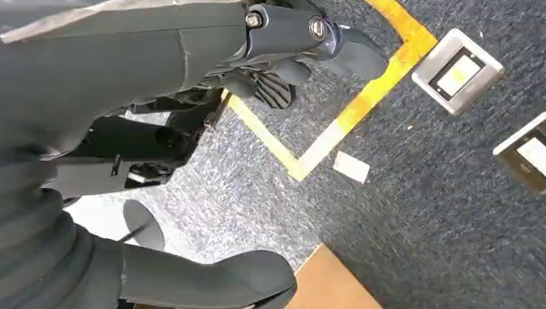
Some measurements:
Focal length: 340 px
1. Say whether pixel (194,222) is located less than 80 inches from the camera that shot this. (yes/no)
yes
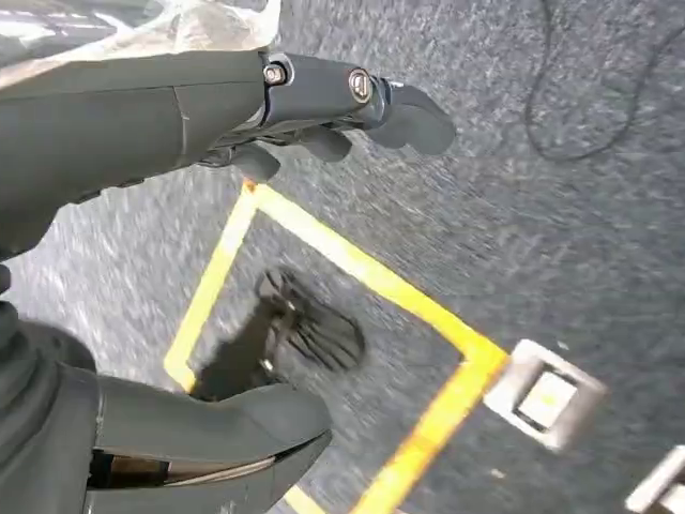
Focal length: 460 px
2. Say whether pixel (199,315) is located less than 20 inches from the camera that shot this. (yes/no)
no
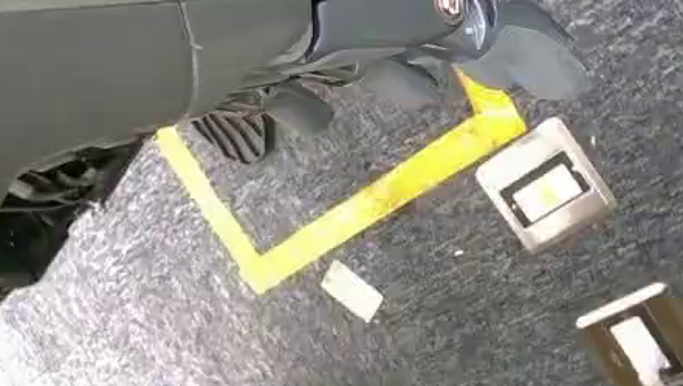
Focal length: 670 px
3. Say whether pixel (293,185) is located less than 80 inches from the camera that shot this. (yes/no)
yes
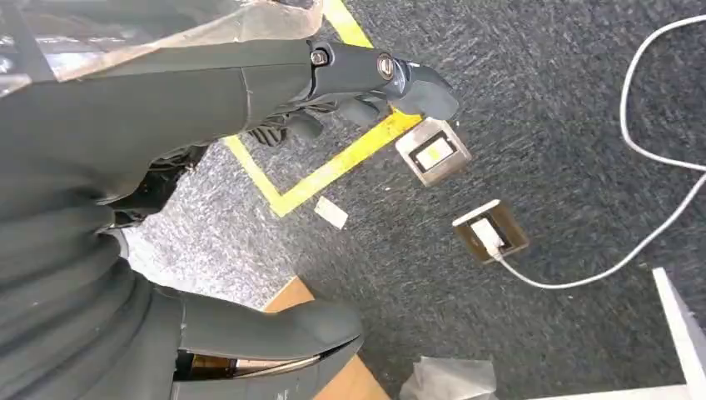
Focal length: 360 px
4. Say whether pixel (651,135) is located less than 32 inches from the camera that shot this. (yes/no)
yes
